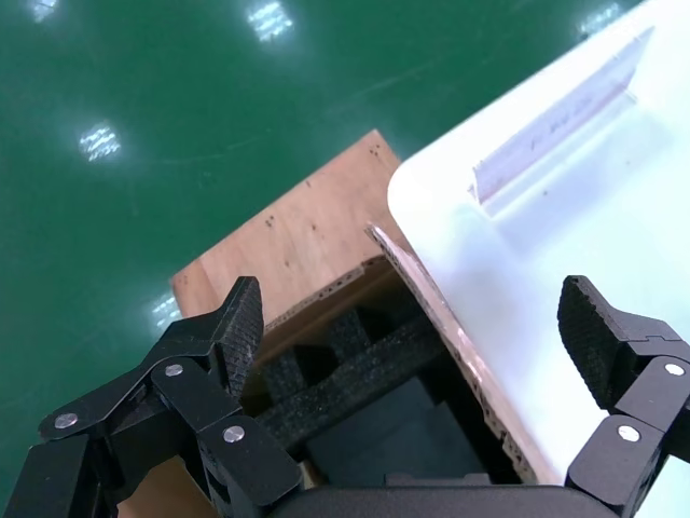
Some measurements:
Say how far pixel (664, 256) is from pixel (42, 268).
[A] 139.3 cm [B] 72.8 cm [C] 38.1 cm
[B] 72.8 cm
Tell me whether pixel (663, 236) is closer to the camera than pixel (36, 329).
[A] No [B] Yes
[B] Yes
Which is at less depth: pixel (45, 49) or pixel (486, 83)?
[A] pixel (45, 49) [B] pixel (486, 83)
[B] pixel (486, 83)
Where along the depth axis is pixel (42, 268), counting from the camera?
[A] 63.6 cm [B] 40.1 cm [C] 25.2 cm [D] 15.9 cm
[A] 63.6 cm
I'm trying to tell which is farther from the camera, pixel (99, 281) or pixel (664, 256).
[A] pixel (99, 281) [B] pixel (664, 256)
[A] pixel (99, 281)
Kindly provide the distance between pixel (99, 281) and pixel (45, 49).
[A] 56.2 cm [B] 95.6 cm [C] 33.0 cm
[C] 33.0 cm
